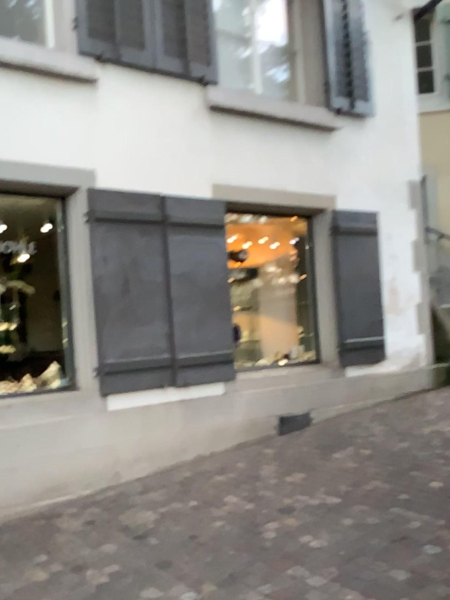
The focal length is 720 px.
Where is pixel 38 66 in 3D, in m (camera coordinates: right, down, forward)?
(-1.19, -1.49, 4.62)

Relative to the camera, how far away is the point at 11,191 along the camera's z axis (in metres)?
4.79

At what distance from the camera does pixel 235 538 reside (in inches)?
150

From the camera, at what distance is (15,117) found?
4634 mm

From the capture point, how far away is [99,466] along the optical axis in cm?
485

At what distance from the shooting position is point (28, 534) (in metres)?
4.10

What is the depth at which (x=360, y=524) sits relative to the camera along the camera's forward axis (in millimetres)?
3831

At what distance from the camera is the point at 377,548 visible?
3.51m

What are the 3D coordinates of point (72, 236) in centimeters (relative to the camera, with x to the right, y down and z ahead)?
(-103, -43, 486)

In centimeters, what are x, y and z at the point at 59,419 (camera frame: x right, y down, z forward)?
(-109, 78, 472)

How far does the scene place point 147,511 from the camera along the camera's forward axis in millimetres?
4327

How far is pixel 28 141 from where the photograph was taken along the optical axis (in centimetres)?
468
